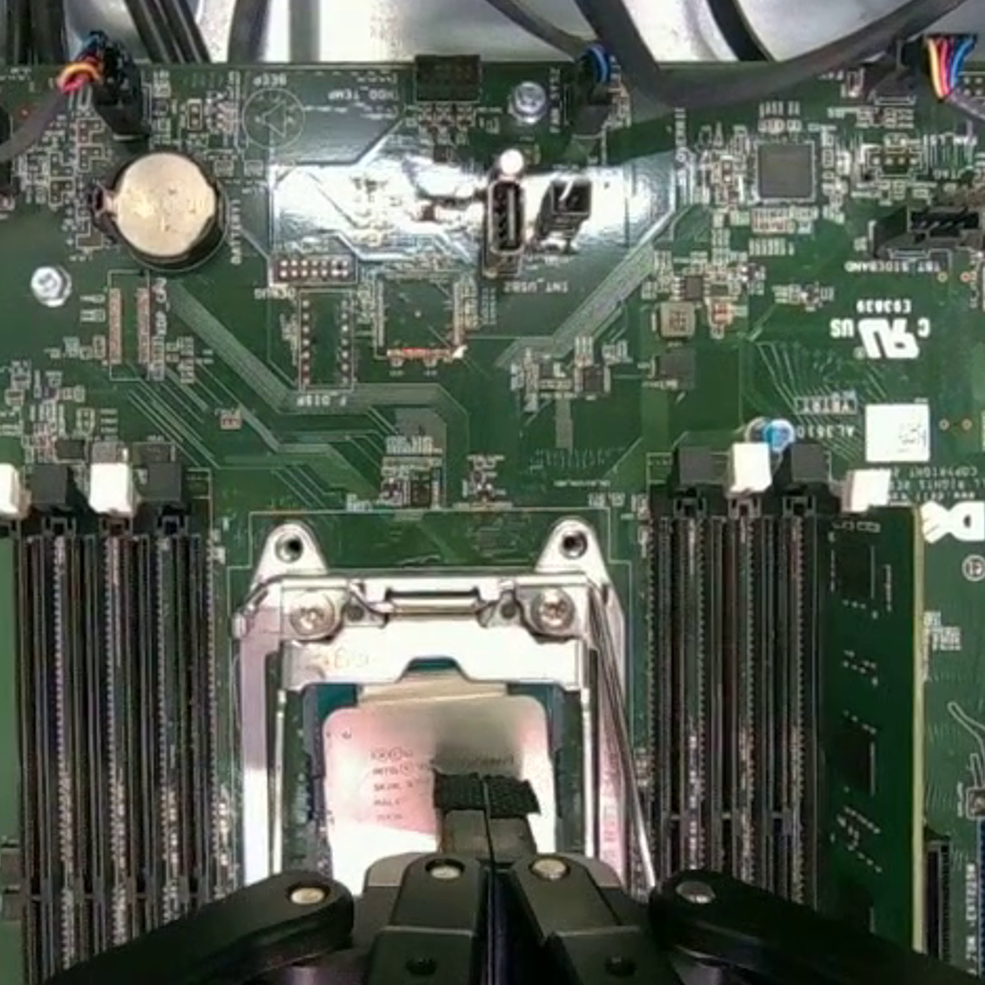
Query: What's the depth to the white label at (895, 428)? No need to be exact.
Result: Somewhere near 17cm.
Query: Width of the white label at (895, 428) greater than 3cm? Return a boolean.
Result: false
